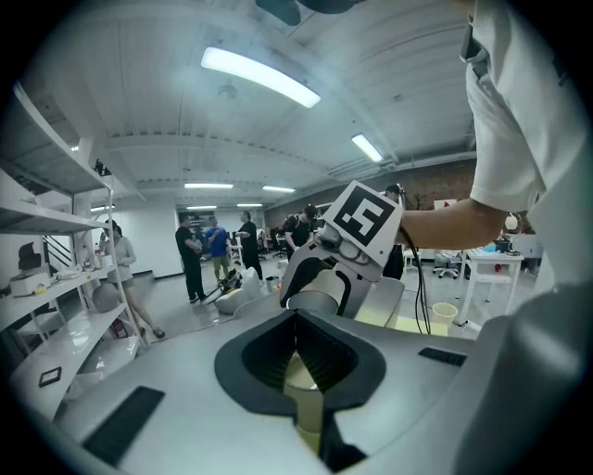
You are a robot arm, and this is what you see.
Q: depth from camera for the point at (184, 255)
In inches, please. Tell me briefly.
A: The point at (184, 255) sits 81.1 in from the camera.
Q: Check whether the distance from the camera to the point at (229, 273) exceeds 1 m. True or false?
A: true
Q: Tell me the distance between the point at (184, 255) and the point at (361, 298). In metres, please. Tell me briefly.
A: As the crow flies, the point at (184, 255) to the point at (361, 298) is 2.765 m.
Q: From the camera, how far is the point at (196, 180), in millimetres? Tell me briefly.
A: The point at (196, 180) is at a depth of 3618 mm.
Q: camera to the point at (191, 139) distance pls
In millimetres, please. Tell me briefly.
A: From the lens, the point at (191, 139) is about 1814 mm away.
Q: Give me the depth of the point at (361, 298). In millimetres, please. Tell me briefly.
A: The estimated depth of the point at (361, 298) from the camera is 167 mm.
